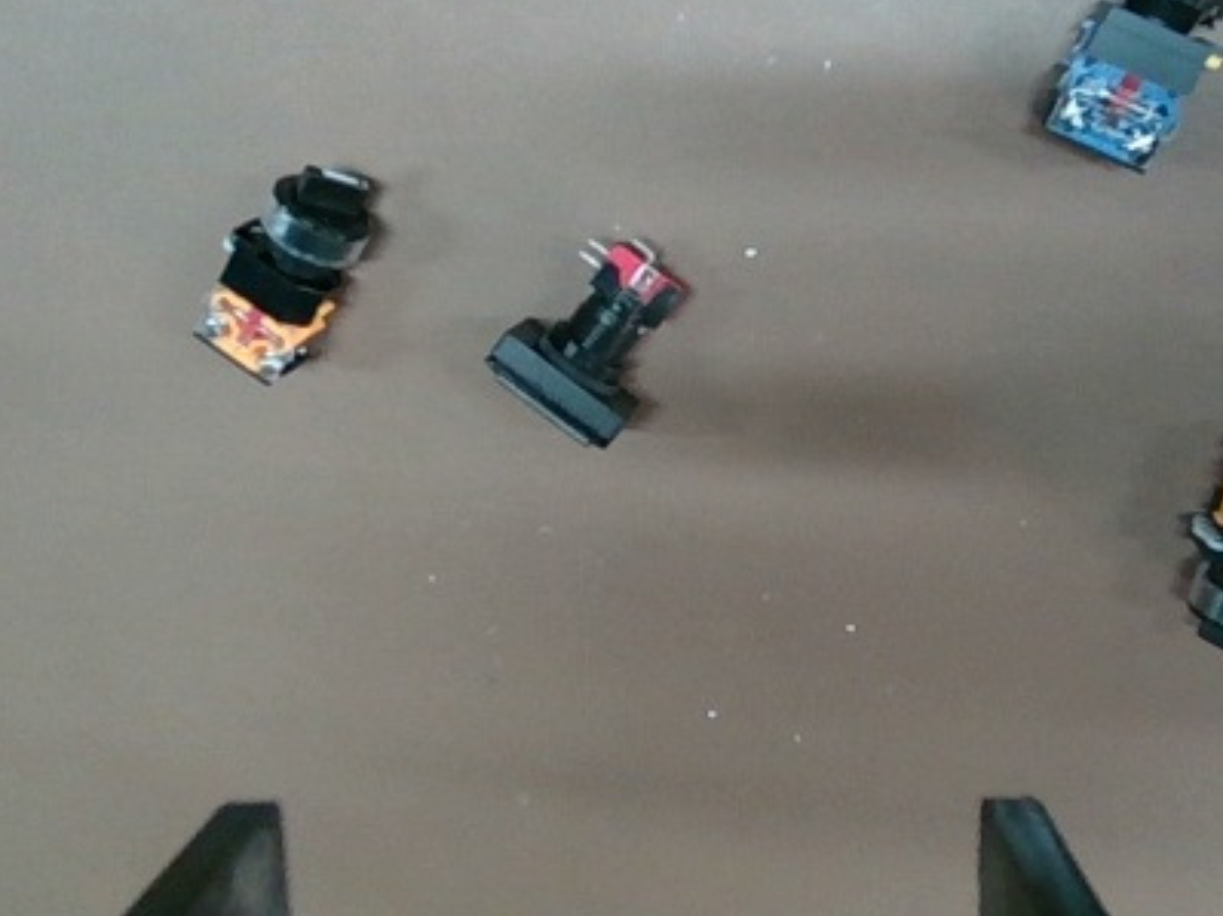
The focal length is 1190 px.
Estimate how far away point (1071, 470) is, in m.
0.408
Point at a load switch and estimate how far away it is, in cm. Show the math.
Pixel: (583, 344)
Edge pixels: (537, 408), (667, 274)
Apparent size = sqrt((667 - 537)^2 + (408 - 274)^2) = 187 px
Real size: about 6.3 cm
Distance from the camera = focal length * real size / apparent size = 1190 * 6.3 / 187 = 40.1 cm
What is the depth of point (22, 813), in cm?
54.5
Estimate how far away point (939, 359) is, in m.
0.403
